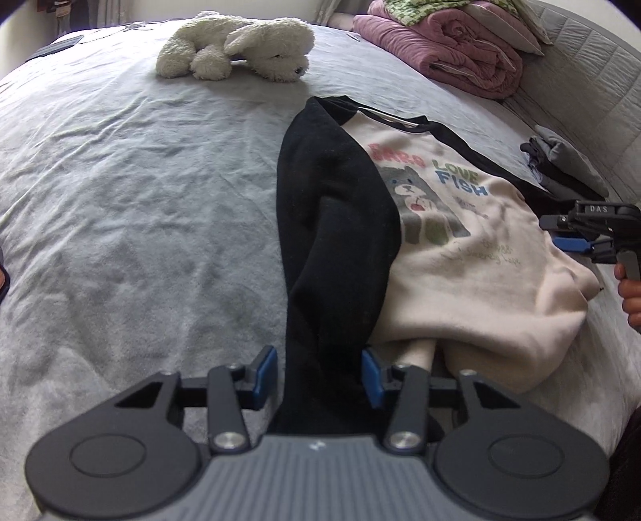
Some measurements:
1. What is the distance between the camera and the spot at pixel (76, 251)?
159 mm.
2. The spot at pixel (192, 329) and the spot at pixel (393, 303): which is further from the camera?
The spot at pixel (393, 303).
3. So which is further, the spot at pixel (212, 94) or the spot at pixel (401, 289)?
The spot at pixel (212, 94).
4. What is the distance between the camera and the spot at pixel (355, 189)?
228 mm.
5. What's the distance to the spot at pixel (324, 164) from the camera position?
245 mm.
